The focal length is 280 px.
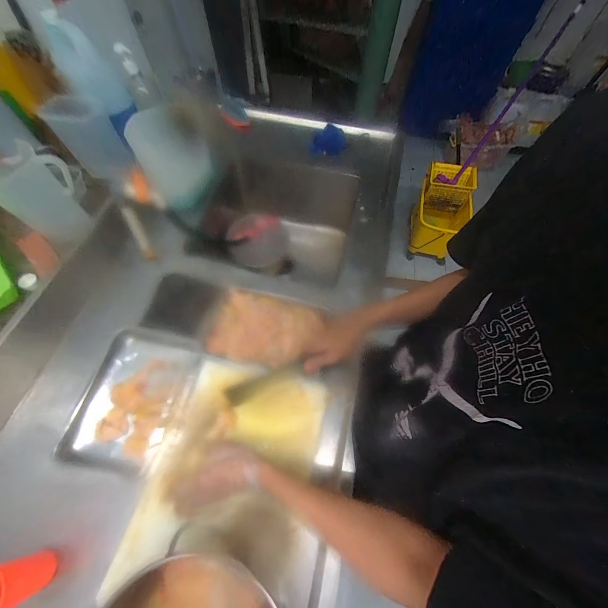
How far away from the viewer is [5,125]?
0.833 m

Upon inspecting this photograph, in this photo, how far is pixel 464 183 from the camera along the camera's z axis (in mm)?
1421

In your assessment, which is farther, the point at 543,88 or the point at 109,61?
the point at 543,88

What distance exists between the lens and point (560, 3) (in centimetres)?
163.1

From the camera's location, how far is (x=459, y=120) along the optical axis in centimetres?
205.6

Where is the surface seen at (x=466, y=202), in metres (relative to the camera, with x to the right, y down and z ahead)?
(0.867, -0.540, 1.470)

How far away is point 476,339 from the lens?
25.8 centimetres

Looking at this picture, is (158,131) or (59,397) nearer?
(59,397)

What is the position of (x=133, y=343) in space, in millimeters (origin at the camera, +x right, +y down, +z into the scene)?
(-403, 93, 650)

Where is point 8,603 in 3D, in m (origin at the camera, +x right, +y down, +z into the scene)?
(-0.426, 0.431, 0.397)

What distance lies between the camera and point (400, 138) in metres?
0.996

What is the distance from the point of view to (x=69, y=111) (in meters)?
0.716

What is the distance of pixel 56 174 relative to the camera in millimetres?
664

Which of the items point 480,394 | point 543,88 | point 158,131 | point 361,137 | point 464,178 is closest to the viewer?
point 480,394

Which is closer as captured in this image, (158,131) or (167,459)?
(167,459)

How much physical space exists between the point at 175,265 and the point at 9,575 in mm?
634

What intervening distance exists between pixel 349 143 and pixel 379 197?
25.1 centimetres

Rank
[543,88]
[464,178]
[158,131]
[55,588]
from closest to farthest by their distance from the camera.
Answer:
[55,588], [158,131], [464,178], [543,88]

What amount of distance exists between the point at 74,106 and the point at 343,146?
0.772m

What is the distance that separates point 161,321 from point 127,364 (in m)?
0.124

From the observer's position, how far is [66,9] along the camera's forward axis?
85.9 cm

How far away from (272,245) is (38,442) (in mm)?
767

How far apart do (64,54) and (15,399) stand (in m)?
0.879
